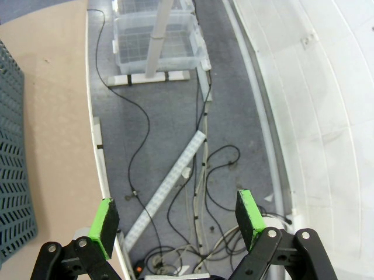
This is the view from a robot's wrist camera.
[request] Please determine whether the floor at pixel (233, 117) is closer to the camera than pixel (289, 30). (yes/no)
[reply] No
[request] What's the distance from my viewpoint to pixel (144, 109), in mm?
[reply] Pixel (144, 109) sits about 1222 millimetres away.
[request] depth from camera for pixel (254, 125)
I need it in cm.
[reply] Roughly 137.0 centimetres.
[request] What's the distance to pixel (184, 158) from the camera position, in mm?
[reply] Roughly 1221 millimetres from the viewpoint.
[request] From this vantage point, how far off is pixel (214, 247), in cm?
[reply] The depth is 117.6 centimetres.
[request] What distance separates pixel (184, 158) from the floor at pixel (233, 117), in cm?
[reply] Close to 42.9 centimetres.
